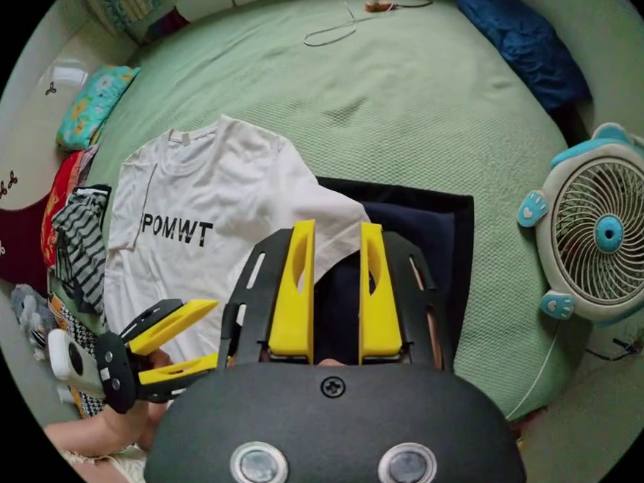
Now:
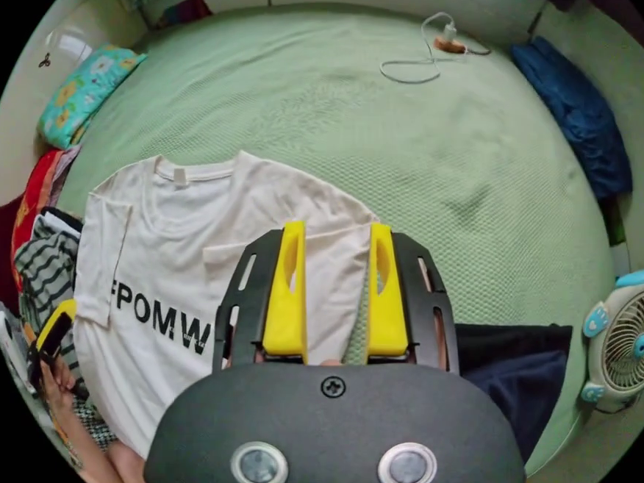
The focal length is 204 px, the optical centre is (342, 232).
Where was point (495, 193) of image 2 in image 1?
[377, 101]
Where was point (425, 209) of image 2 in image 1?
[308, 119]
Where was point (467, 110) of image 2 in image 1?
[371, 52]
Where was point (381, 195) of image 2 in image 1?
[279, 117]
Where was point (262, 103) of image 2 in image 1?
[220, 84]
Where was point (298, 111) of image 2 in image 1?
[241, 84]
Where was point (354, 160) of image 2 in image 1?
[267, 102]
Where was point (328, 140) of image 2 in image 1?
[255, 95]
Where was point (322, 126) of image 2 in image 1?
[253, 89]
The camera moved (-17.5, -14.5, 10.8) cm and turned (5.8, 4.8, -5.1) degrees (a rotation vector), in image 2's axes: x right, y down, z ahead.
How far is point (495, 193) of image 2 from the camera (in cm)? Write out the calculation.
Same point in image 1: (377, 101)
Lens distortion: too large to triangulate
Depth by eye ~ 25.6 cm
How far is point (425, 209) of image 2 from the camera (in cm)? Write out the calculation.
Same point in image 1: (308, 119)
Lens distortion: too large to triangulate
Depth by eye ~ 24.0 cm
